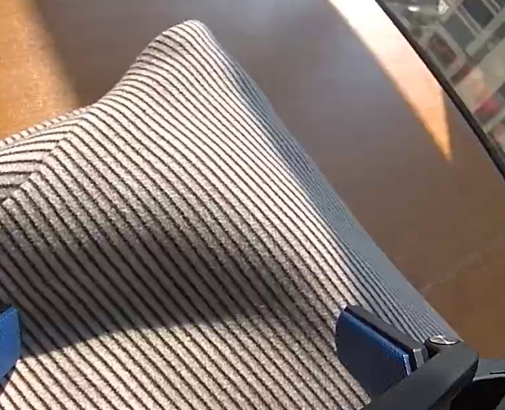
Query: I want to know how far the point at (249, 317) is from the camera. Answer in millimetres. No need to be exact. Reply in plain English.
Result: 159 mm.
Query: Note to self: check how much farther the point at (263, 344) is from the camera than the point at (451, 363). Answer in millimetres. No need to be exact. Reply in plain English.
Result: Around 65 mm, I think.
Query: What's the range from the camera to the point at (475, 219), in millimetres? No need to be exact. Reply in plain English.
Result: Around 310 mm.
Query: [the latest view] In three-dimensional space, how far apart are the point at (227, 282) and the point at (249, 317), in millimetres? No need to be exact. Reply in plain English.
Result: About 13 mm apart.
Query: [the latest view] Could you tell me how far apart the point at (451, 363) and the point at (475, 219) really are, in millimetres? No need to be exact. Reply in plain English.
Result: About 243 mm.
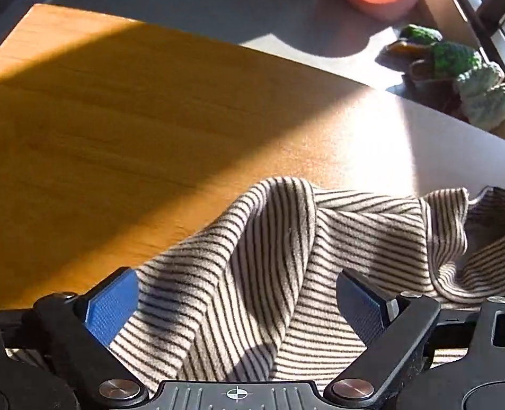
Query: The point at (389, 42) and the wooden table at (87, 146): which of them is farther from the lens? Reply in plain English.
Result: Probably the point at (389, 42).
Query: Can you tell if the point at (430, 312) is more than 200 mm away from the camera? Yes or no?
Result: No.
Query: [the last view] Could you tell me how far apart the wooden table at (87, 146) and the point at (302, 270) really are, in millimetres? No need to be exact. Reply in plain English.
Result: The distance is about 129 mm.
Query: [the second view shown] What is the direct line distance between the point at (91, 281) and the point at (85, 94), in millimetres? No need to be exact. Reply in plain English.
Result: 112 mm or so.
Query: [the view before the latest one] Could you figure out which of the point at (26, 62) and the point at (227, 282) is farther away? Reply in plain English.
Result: The point at (26, 62).
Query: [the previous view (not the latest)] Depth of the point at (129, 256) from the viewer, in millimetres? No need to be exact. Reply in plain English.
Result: I'd say 153 mm.
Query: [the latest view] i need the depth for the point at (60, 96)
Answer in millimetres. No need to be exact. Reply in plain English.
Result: Around 208 mm.
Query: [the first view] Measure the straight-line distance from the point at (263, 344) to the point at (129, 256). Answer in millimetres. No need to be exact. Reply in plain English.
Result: Approximately 50 mm.
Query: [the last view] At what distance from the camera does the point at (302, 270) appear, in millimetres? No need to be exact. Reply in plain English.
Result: Maybe 169 mm.
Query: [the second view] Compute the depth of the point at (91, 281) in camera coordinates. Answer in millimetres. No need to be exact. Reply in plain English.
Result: Its depth is about 168 mm.
